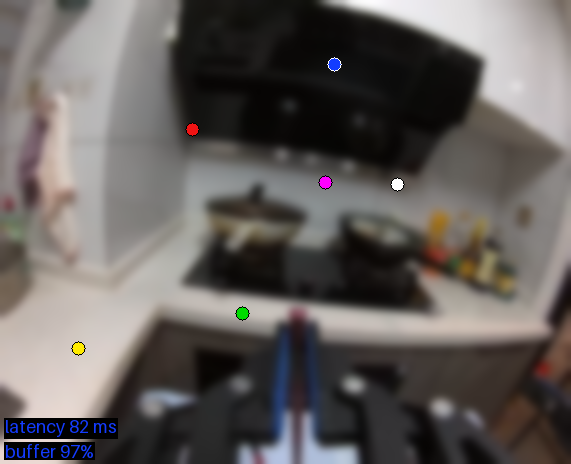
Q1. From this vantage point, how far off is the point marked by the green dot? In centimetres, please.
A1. 62.9 cm

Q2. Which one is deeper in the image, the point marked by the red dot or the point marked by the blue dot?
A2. the point marked by the red dot

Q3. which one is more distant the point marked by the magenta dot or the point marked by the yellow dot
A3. the point marked by the magenta dot

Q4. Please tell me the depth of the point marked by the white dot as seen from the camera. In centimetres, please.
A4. 112.6 cm

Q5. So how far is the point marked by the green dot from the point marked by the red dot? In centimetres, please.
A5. 70.3 cm

